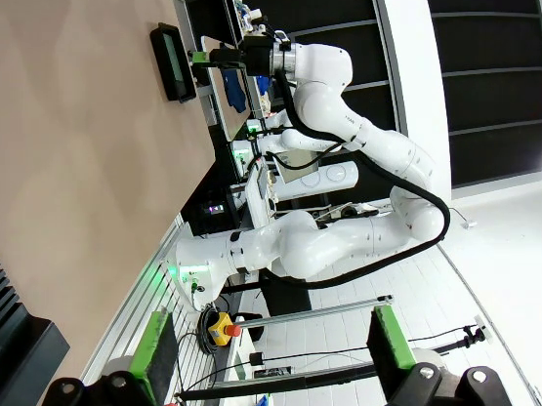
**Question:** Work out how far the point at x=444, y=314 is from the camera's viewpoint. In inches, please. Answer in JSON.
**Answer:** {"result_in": 115.1}

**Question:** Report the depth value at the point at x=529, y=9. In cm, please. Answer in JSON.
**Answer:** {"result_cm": 382.7}

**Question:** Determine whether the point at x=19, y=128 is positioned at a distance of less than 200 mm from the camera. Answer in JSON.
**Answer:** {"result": false}

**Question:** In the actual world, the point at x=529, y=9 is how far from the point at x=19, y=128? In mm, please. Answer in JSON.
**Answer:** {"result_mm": 6295}

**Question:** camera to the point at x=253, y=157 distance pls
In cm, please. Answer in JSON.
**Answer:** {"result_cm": 208.7}

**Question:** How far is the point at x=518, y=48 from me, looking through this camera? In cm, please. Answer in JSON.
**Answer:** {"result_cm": 410.2}

